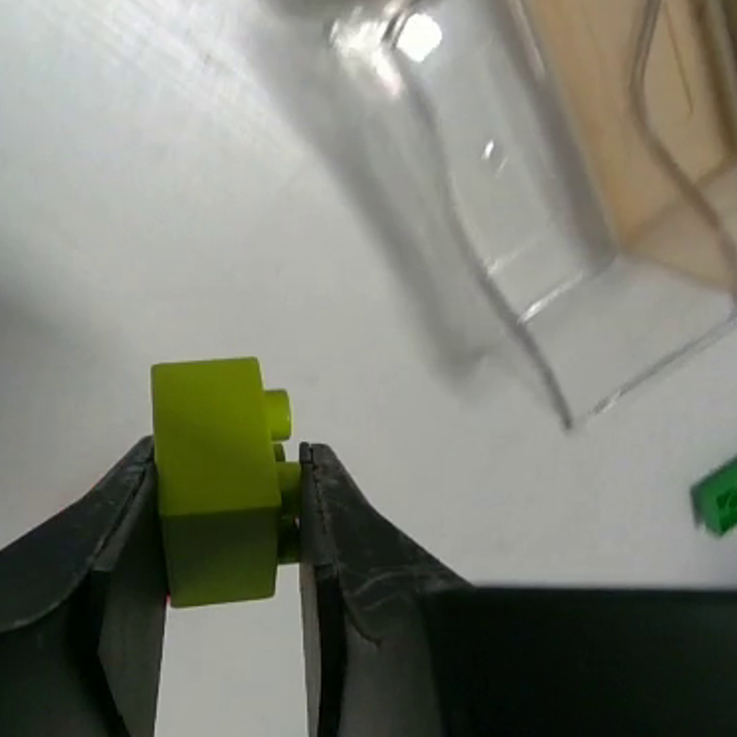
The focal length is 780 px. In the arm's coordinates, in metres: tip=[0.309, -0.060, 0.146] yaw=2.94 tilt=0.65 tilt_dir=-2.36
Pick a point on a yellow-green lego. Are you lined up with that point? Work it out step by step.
Yellow-green lego: at (226, 478)
Spot straight below the gripper: (238, 459)
Offset right in the picture ~ -0.009 m
Offset up in the picture ~ 0.006 m (measured parallel to the ground, though from here the point appears below the landing spot)
Picture right, in the arm's axes = (cos(yaw), sin(yaw)) = (cos(2.94), sin(2.94)) = (-0.980, 0.200)
Picture up, in the arm's axes = (-sin(yaw), cos(yaw)) = (-0.200, -0.980)
Move = offset right * picture right + offset up * picture up = -0.009 * (-0.980, 0.200) + 0.006 * (-0.200, -0.980) = (0.008, -0.008) m
Target = tip + move = (0.309, -0.060) + (0.008, -0.008) = (0.317, -0.068) m
Length of the move = sqrt(0.008**2 + (-0.008)**2) = 0.011 m
Lined up (within 0.02 m)? 0.011 < 0.02, so yes
